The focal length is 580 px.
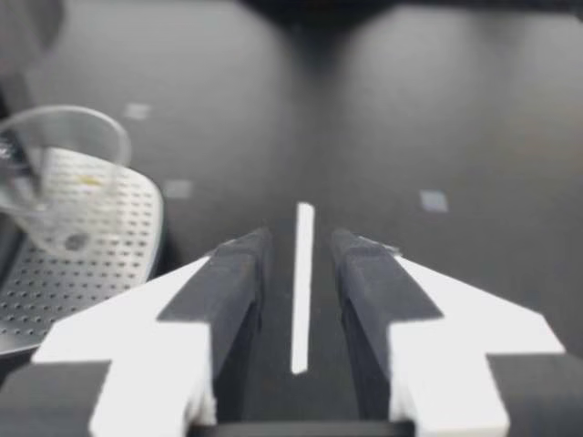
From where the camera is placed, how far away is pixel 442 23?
0.62m

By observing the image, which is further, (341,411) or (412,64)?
(412,64)

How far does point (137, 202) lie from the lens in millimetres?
419

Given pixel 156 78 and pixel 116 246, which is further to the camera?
pixel 156 78

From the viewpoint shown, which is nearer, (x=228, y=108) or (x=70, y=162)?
(x=70, y=162)

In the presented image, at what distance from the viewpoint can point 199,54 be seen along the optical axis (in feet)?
1.89

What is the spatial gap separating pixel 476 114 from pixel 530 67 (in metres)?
0.10

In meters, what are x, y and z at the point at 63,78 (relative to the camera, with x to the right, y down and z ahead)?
(-0.232, -0.129, 0.546)

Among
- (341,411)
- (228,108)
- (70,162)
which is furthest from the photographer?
(228,108)

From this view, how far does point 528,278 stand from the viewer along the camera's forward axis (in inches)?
16.79

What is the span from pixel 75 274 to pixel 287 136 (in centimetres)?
21.5

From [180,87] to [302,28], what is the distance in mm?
152

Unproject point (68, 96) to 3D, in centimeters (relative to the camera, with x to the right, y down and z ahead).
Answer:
(-22.1, -10.9, 53.1)

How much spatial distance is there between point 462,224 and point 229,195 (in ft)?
0.61

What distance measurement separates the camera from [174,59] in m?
0.57

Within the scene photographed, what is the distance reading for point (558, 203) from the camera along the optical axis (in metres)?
0.47

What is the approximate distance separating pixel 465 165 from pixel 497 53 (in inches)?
6.71

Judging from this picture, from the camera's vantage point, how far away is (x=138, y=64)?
0.56m

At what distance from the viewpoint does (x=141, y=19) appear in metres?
0.61

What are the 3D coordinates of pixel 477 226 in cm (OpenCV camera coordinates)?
(13.2, 0.9, 45.5)

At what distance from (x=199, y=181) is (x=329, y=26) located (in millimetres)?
247

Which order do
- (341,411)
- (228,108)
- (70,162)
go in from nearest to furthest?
(341,411) → (70,162) → (228,108)

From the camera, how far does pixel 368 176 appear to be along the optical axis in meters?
0.48
